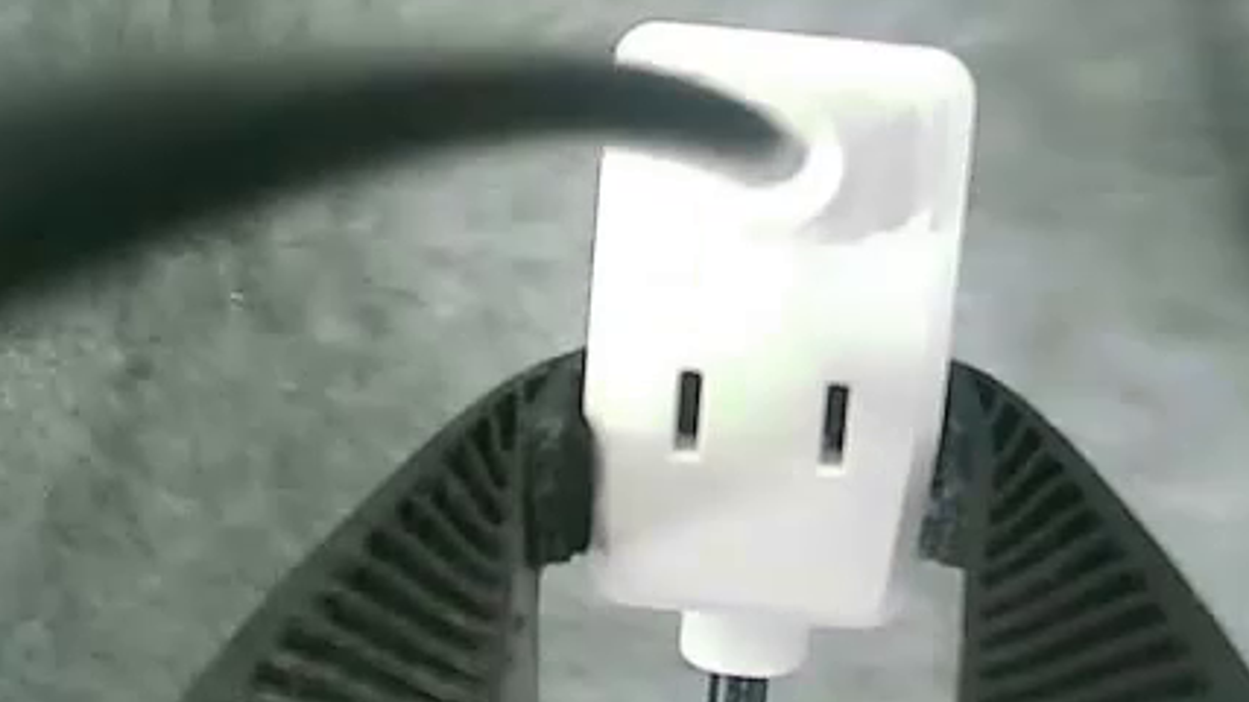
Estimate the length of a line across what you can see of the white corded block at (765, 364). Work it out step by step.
Real size: about 6.4 cm
Opposite edges: (735, 675), (798, 37)
Apparent size = sqrt((798 - 735)^2 + (675 - 37)^2) = 641 px
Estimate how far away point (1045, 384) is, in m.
0.20
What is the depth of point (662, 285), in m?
0.12
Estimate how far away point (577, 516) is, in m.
0.12
